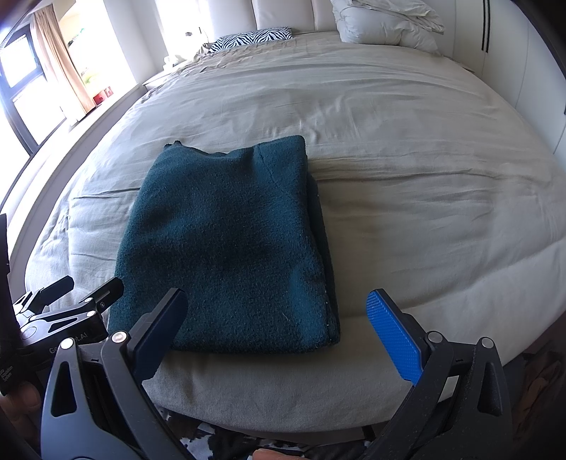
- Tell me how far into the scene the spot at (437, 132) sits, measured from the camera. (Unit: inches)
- 10.0 inches.
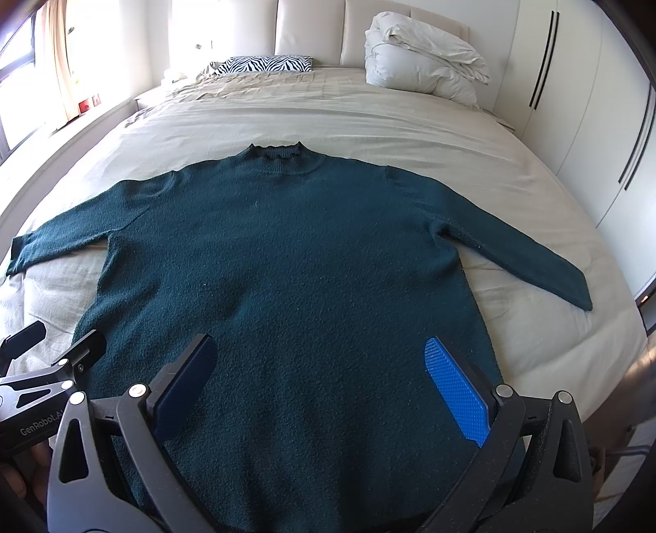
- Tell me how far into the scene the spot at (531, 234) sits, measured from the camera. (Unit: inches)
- 16.3 inches.
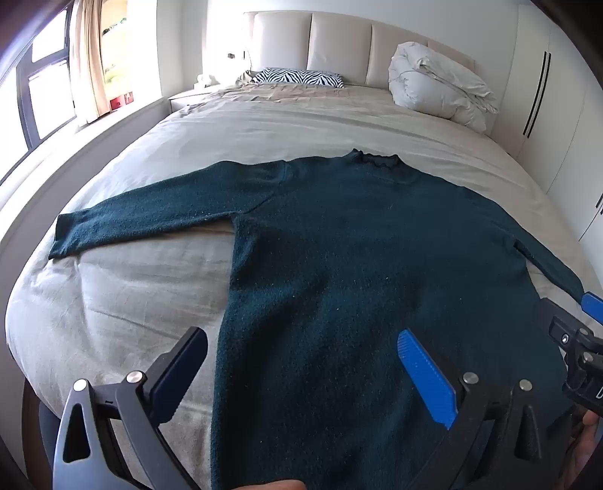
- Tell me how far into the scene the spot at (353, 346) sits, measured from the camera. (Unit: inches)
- 8.1 inches.
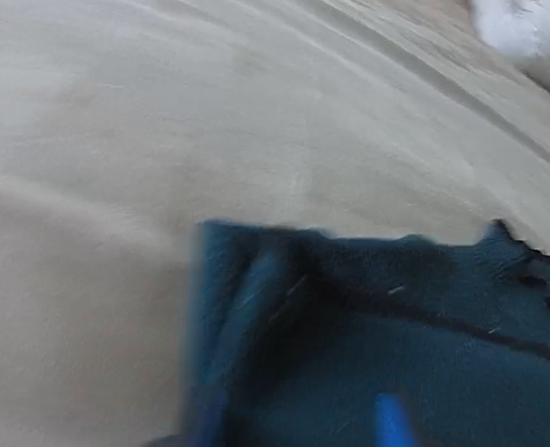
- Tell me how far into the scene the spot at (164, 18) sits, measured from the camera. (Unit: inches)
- 11.9 inches.
